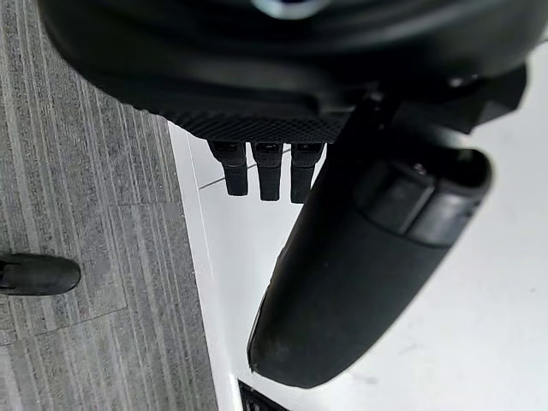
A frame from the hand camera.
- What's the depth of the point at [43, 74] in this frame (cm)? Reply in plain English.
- In camera coordinates, the point at [43, 74] has a depth of 47.9 cm.
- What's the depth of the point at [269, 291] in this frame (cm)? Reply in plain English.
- In camera coordinates, the point at [269, 291] has a depth of 6.7 cm.
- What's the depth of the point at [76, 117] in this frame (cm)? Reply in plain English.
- In camera coordinates, the point at [76, 117] has a depth of 51.1 cm.
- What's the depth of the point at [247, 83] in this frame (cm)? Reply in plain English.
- In camera coordinates, the point at [247, 83] has a depth of 4.8 cm.
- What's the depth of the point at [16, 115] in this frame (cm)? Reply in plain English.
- In camera coordinates, the point at [16, 115] has a depth of 45.1 cm.
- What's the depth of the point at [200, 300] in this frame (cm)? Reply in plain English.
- In camera coordinates, the point at [200, 300] has a depth of 64.3 cm.
